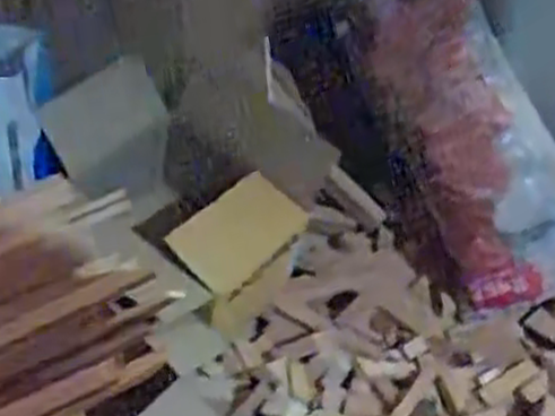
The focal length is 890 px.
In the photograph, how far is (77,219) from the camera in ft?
2.870

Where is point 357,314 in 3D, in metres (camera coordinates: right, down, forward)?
(0.164, 0.218, 1.823)

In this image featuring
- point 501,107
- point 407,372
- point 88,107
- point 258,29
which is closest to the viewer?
point 88,107

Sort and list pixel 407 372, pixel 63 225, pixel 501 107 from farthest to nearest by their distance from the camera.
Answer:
pixel 501 107, pixel 407 372, pixel 63 225

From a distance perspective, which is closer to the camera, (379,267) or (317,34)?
(317,34)

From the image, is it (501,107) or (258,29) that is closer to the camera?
(258,29)

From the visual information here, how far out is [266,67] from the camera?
1678 mm

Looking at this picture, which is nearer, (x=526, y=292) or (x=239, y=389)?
(x=239, y=389)

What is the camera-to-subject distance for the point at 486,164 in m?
1.823

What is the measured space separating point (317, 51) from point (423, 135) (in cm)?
29.5

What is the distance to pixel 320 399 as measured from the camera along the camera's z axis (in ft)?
5.491

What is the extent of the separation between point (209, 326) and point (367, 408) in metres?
0.338

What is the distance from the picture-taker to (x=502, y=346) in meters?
1.796

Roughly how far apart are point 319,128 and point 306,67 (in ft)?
0.404

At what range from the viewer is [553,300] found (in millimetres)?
1806

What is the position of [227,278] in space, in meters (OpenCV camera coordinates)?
(-0.096, 0.136, 1.725)

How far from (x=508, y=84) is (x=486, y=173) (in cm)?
24.1

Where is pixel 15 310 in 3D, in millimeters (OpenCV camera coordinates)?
(-233, 91, 796)

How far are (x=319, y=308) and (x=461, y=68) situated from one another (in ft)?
1.901

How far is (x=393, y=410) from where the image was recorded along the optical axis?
5.477 ft

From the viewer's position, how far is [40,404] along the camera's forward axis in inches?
32.37

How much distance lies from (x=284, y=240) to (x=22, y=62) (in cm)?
70.9

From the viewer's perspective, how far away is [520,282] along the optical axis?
1.806m
